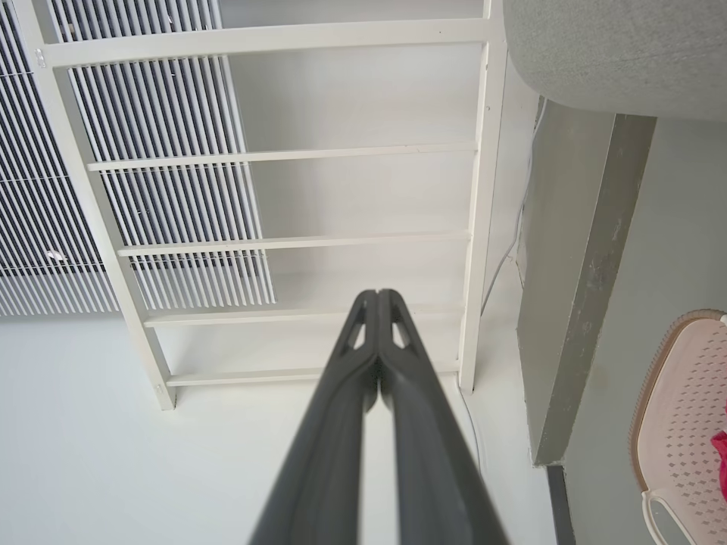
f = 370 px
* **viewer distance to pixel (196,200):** 0.80 m
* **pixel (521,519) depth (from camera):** 0.93 m
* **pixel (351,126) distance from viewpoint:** 0.84 m
